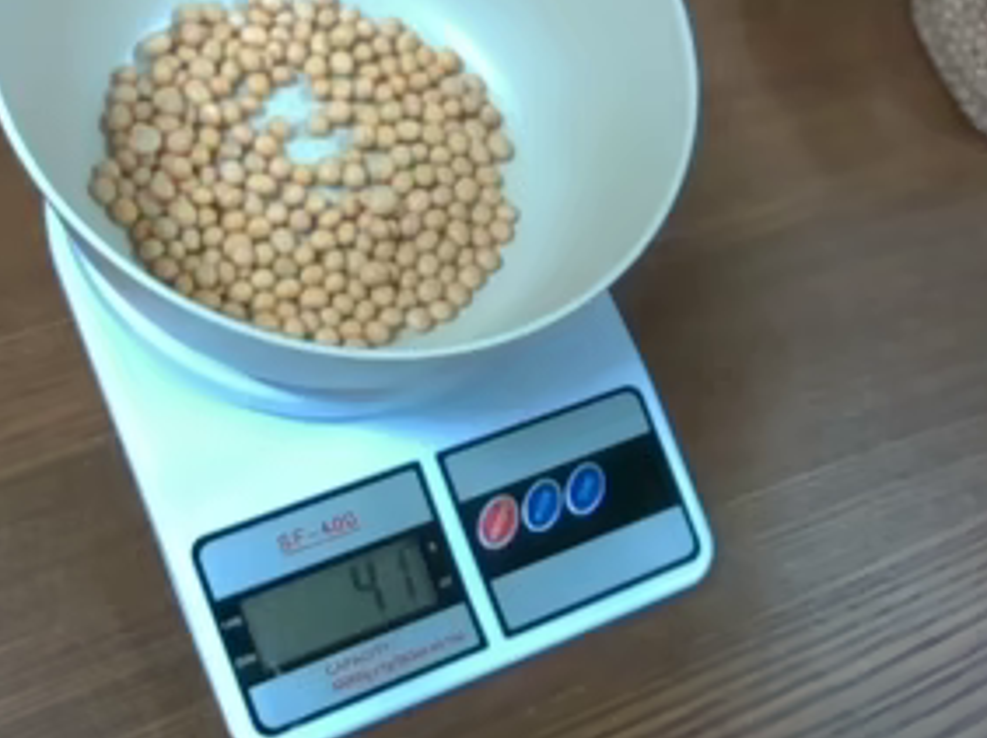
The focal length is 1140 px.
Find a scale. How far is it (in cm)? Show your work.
Position in the image: (411, 533)
Edge pixels: (142, 492), (614, 315)
Size in the image = √((614 − 142)² + (492 − 315)²) = 504 px
Physical size ≈ 14.8 cm
Distance from the camera = focal length × physical size / size in the image = 1140 × 14.8 / 504 = 33.5 cm
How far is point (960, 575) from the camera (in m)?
0.372
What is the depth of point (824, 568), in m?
0.362
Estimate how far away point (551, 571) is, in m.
0.325
